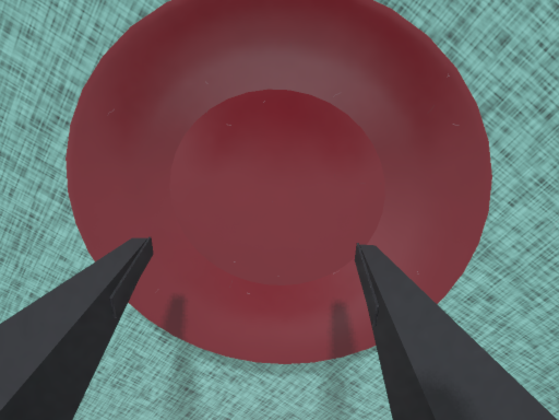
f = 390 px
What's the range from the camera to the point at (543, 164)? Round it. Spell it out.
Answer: Seven inches
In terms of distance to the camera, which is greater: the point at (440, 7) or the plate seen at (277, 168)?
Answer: The plate seen at (277, 168)
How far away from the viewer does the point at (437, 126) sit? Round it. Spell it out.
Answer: Six inches
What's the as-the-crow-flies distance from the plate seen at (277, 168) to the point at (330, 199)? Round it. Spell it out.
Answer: One inch
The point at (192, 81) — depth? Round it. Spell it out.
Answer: Six inches
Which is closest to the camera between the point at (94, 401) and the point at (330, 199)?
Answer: The point at (330, 199)
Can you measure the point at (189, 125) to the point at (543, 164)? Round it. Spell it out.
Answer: Six inches
